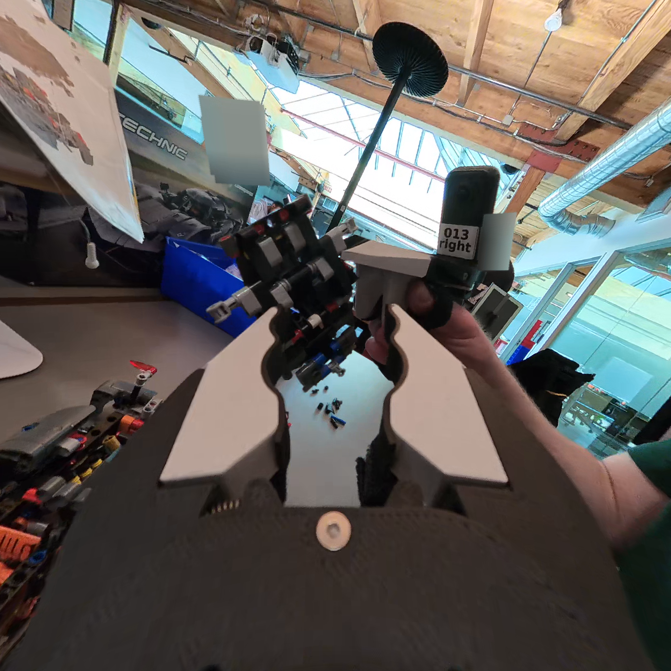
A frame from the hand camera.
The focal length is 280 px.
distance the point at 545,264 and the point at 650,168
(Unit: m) 1.89 m.
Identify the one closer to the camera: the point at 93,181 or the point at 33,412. The point at 33,412.
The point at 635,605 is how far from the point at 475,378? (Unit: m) 0.31 m.
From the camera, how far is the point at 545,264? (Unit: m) 4.92 m.
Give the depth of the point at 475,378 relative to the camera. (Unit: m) 0.09 m.
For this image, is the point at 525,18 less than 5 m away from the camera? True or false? True.
